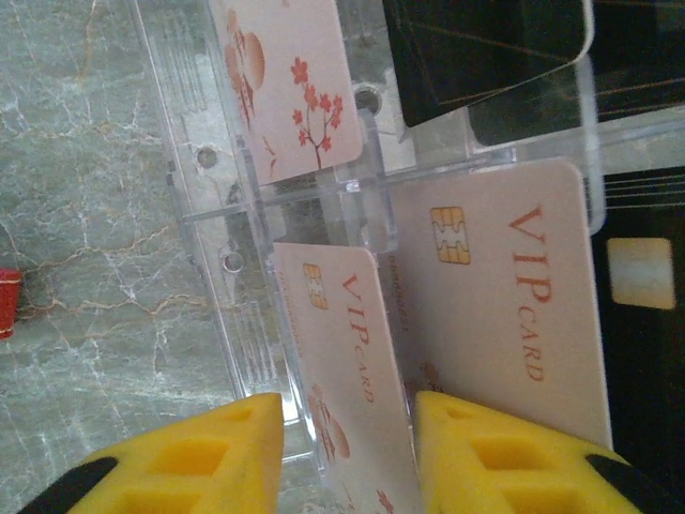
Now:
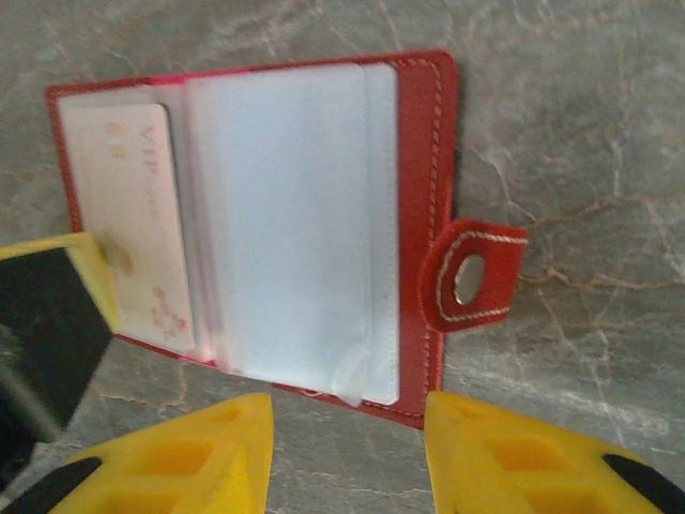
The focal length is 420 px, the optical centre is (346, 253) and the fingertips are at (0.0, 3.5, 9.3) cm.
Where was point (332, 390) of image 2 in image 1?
out of view
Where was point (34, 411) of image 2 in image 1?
out of view
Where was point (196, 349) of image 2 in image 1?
out of view
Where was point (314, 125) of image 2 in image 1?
out of view
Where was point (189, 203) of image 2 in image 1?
out of view
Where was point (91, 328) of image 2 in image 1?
out of view
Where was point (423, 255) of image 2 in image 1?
out of view
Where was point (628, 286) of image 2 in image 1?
[103, 307]
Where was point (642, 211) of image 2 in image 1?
[103, 258]
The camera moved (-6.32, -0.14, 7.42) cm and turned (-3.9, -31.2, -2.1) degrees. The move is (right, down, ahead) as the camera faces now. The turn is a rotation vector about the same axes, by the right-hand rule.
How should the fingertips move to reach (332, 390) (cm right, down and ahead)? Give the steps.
Same point in image 1: out of view, so can't triangulate
Depth ~ 13.1 cm
Right of the camera = (x - centre x) * depth / focal length = (332 - 346) * 13.1 / 420 = -0.4 cm
Down from the camera = (y - centre y) * depth / focal length = (390 - 253) * 13.1 / 420 = 4.3 cm
Offset = (right, down, depth) - fingertips = (-0.4, 4.3, 13.1) - (0.0, 3.5, 9.3) = (-0.4, 0.8, 3.8) cm
Between the fingers? no
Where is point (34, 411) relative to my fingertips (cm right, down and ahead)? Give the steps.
Same point in image 1: out of view, so can't triangulate
Depth ~ 11.9 cm
Right of the camera ~ -9.0 cm
Down from the camera ~ 4.5 cm
Offset = (right, down, depth) - fingertips = (-9.0, 4.5, 11.9) - (0.0, 3.5, 9.3) = (-9.0, 1.0, 2.6) cm
Between the fingers? no
